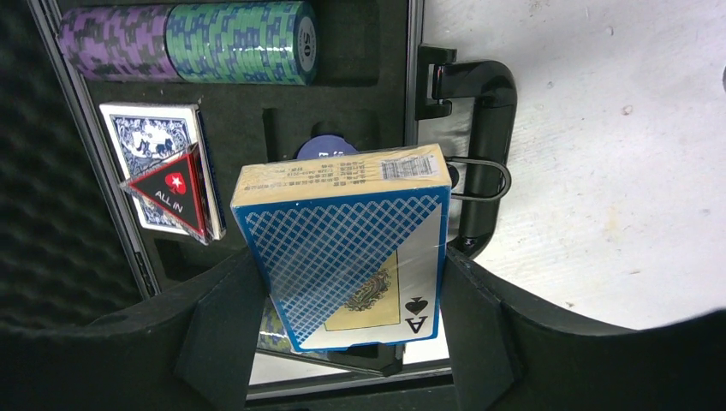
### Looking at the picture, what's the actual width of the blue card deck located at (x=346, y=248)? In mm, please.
63 mm

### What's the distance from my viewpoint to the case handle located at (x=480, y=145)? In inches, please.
8.8 in

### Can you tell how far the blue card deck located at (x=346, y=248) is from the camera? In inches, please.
4.8 in

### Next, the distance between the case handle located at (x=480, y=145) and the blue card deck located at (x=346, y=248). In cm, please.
13.6 cm

